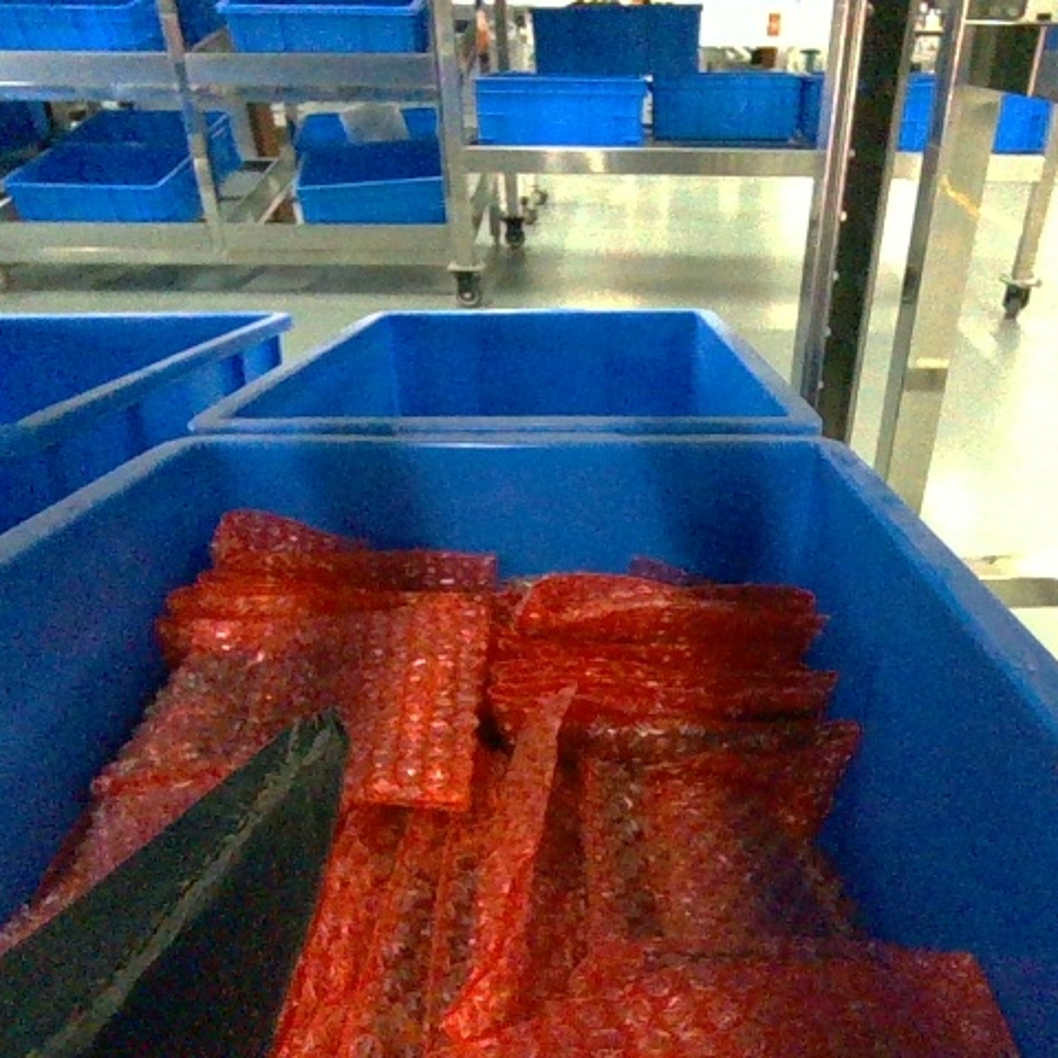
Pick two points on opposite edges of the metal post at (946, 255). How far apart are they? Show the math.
Real size ~ 4.6 cm
Edges: (910, 250), (969, 259)
Size in pixels = sqrt((969 - 910)**2 + (259 - 250)**2) = 60 px
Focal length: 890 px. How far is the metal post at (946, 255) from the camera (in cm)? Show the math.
Distance = focal length * real size / size in pixels = 890 * 4.6 / 60 = 68.2 cm
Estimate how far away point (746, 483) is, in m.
0.469
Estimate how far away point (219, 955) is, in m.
0.073
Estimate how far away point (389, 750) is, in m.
0.317
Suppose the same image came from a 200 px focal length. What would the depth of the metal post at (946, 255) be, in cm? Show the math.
Distance = focal length * real size / size in pixels = 200 * 4.6 / 60 = 15.3 cm
